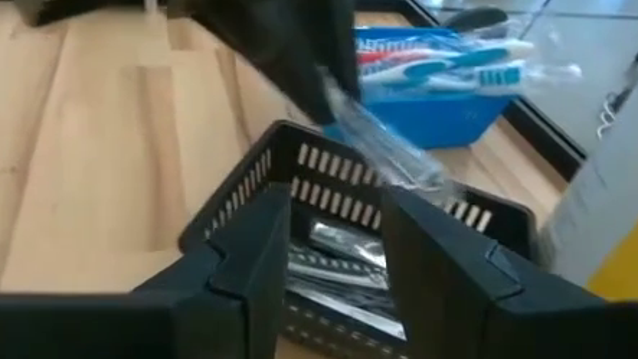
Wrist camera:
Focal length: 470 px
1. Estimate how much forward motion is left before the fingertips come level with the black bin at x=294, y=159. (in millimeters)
About 163 millimeters, forward only.
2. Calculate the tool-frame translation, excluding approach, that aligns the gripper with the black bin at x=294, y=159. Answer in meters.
You'd move 0.015 meters to the left and 0.066 meters down.
